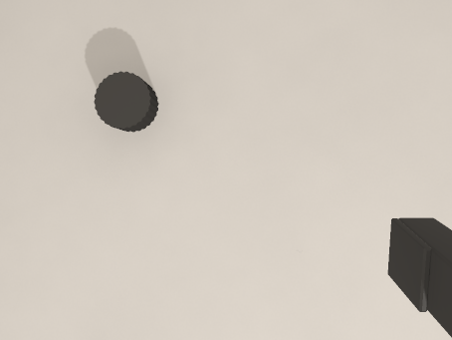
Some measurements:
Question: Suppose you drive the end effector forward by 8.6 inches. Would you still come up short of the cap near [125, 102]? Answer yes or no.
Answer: no

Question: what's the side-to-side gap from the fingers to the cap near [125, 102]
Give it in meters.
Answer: 0.019 meters left

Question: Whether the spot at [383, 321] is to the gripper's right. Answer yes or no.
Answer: yes

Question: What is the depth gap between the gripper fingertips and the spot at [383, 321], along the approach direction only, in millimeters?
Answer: ~82 millimeters

